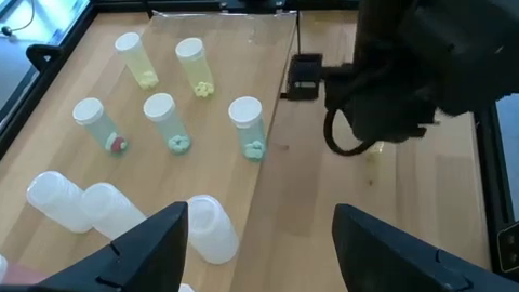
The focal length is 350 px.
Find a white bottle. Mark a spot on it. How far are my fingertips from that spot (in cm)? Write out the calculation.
Where the fingertips would meet: pixel (262, 222), depth ≈ 11.0 cm
White bottle: pixel (52, 195), depth ≈ 27.0 cm
Forward = object depth − fingertip depth = 27.0 − 11.0 = 16.0 cm
Right of the fingertips ≈ -14.8 cm
Down from the fingertips ≈ 0.7 cm
Distance = √(forward² + right² + down²) = √(16.0² + (-14.8)² + 0.7²) = 21.8 cm
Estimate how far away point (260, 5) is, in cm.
65.4
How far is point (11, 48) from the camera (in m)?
2.36
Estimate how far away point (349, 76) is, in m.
0.32
